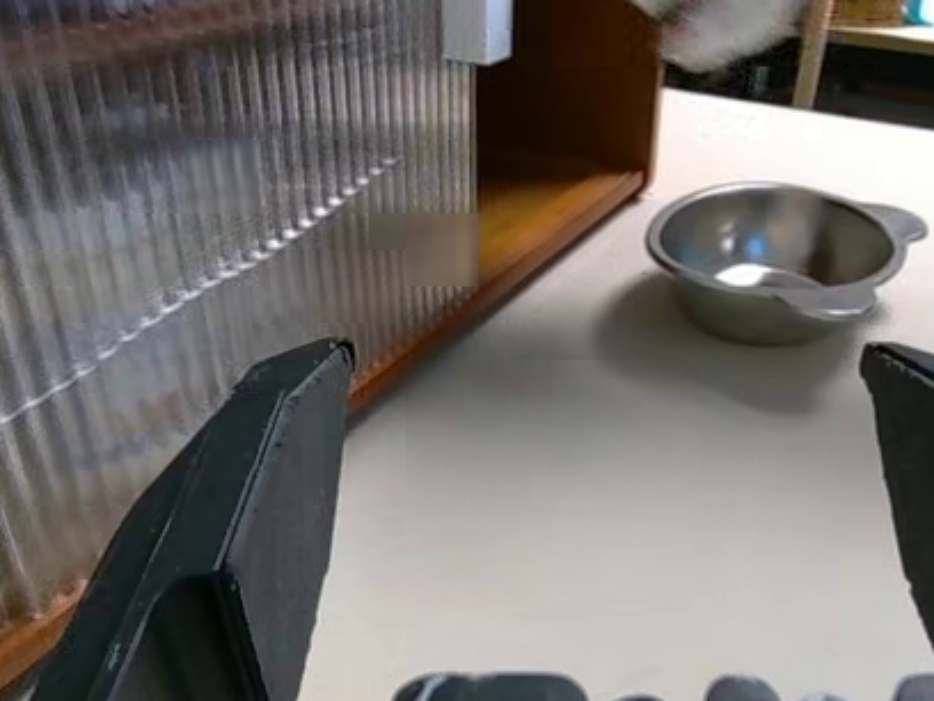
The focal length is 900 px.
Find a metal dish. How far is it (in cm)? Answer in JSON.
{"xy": [772, 264], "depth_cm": 49.2}
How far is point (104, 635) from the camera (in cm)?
6.4
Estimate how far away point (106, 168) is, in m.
0.240
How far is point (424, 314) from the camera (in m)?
0.391
